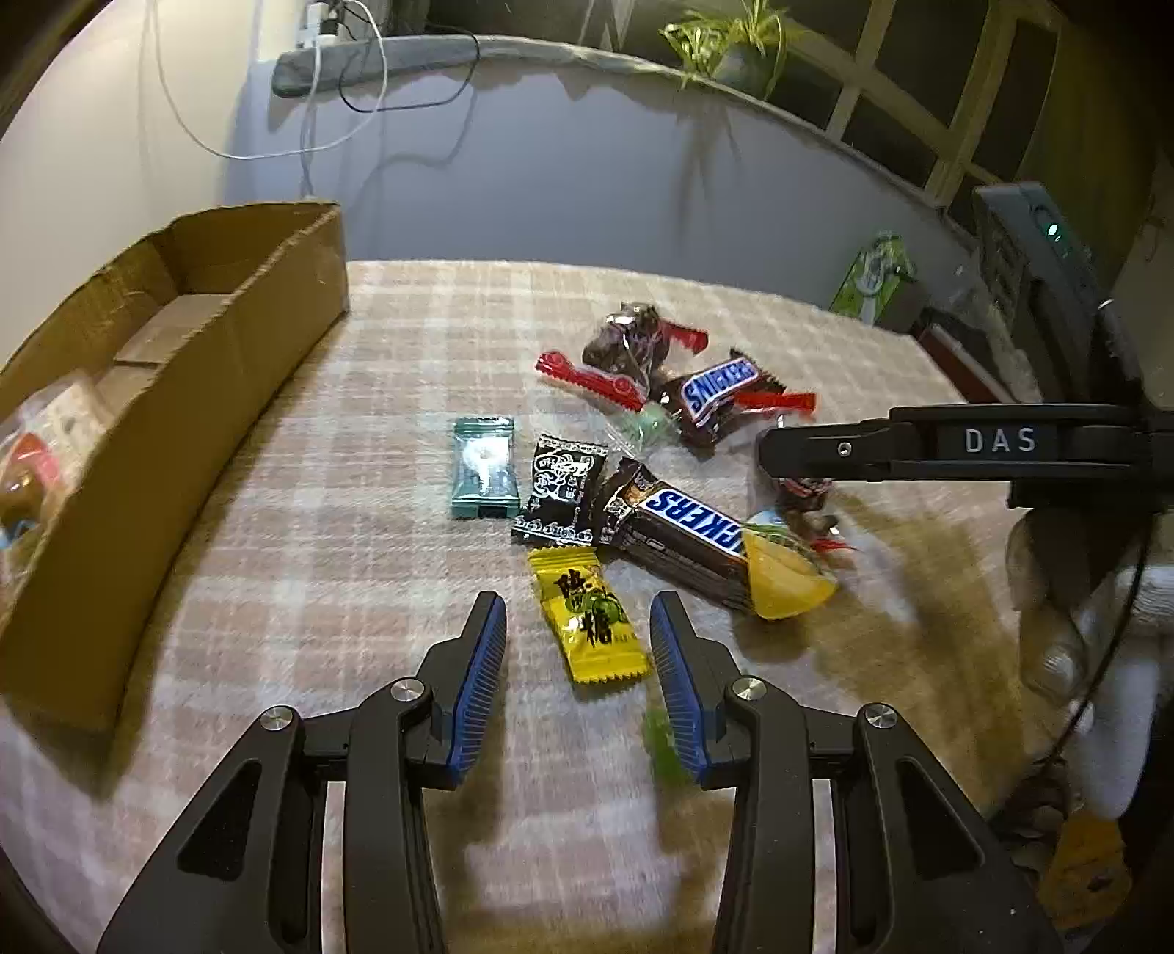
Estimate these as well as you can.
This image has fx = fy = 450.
Looking through the camera, the green snack packet located at x=483, y=442 is about 0.18 m away.
The true width of the green snack packet located at x=483, y=442 is 0.02 m.
The cardboard box located at x=266, y=282 sits 0.13 m from the camera.
The distance separating the cardboard box located at x=266, y=282 and the green snack packet located at x=483, y=442 is roughly 0.11 m.
